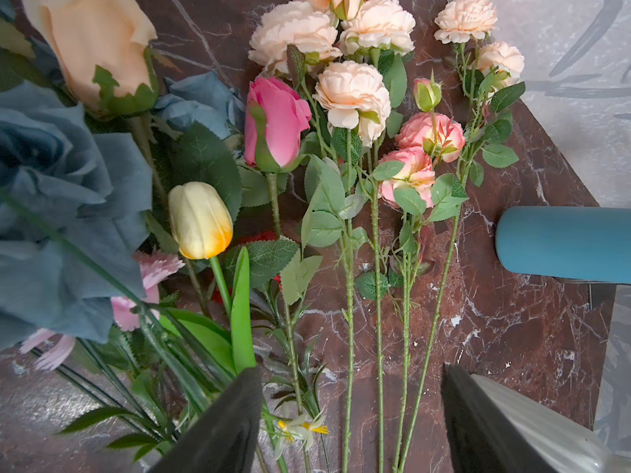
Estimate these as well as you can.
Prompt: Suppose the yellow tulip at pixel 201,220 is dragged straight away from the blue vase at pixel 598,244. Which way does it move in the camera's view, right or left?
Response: left

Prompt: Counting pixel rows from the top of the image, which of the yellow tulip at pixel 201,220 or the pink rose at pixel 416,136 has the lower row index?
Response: the pink rose

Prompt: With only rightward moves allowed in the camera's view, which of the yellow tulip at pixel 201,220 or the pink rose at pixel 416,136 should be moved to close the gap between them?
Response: the yellow tulip

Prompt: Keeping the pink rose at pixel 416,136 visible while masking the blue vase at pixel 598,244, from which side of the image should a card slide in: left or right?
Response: right

